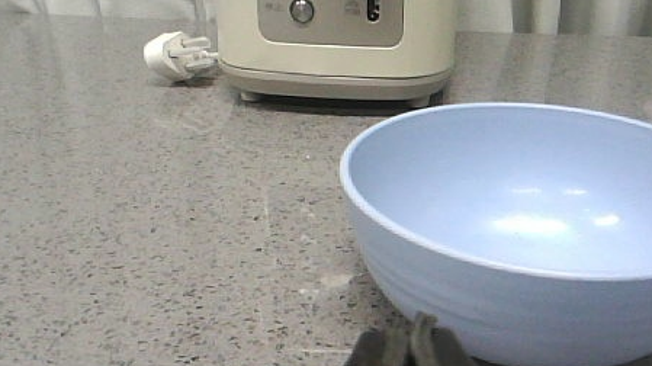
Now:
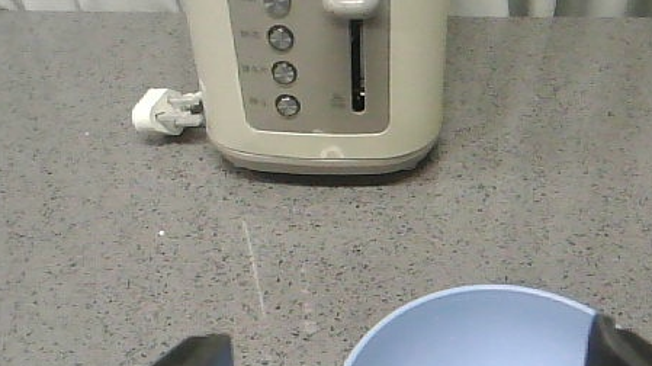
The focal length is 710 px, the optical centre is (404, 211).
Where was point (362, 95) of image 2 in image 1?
[377, 1]
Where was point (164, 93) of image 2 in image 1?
[178, 35]
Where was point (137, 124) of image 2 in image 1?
[148, 59]
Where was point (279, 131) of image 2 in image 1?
[292, 42]
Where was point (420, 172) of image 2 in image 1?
hidden
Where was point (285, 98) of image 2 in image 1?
[300, 1]
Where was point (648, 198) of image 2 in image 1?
out of view
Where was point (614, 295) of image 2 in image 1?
hidden
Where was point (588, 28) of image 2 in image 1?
[592, 40]
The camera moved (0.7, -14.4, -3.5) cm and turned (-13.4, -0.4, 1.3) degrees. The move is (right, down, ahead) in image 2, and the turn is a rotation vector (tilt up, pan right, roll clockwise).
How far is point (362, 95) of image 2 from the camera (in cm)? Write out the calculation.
Match in image 1: (377, 1)
Lens distortion: small
Without the rotation = (377, 1) rotated by (13.4, 0.4, -1.3) degrees = (372, -196)
Disparity in y = -196 - 95 = -291 px
Pixels from centre = -196 - 211 = -407 px
Depth = (focal length * move down - pixels from centre * move ahead) / disparity = (710 * (-14.4) - (-407) * (-3.5)) / (-291) = (-10224 - 1424.5) / (-291) = -11648.5 / (-291) = 40.0 cm
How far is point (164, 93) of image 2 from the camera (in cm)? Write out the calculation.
Match in image 1: (178, 35)
Lens distortion: small
Without the rotation = (178, 35) rotated by (13.4, 0.4, -1.3) degrees = (157, -149)
Disparity in y = -149 - 93 = -242 px
Pixels from centre = -149 - 211 = -360 px
Depth = (focal length * move down - pixels from centre * move ahead) / disparity = (710 * (-14.4) - (-360) * (-3.5)) / (-242) = (-10224 - 1260) / (-242) = -11484 / (-242) = 47.5 cm
